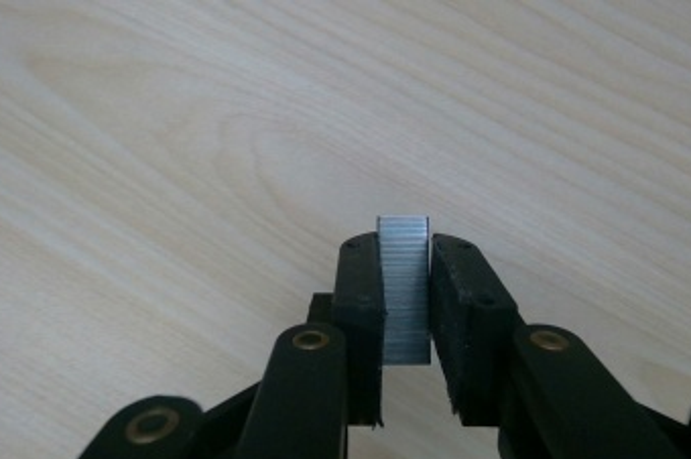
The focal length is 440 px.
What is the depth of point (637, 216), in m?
0.161
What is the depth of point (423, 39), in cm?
16.9
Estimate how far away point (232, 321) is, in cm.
14.7
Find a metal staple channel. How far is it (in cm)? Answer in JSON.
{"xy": [401, 228], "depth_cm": 10.6}
